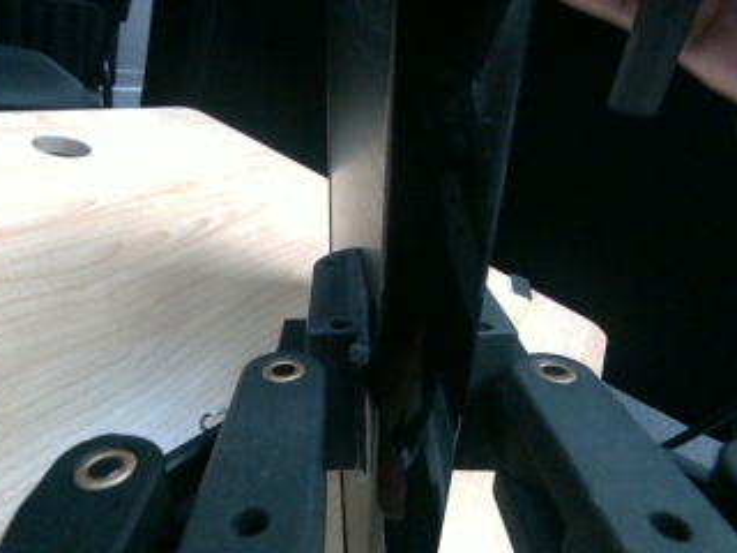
The point at (682, 422) — depth?
Around 123.9cm.

Compare the depth of the table @ (63, 146) and the board @ (397, 231); which is closer to the camera?
The board is closer.

Find the real distance, not the image one, between the board @ (397, 231) and the point at (646, 160).
About 115.8cm, straight-line.

What distance is there between the point at (682, 422) and the table @ (63, 146)?
Looks like 139.2cm.

Estimate the distance between the camera and the point at (215, 84).
Estimated at 136.1cm.

What's the straight distance from the point at (390, 307) over to the point at (678, 289)?
approx 124.2cm

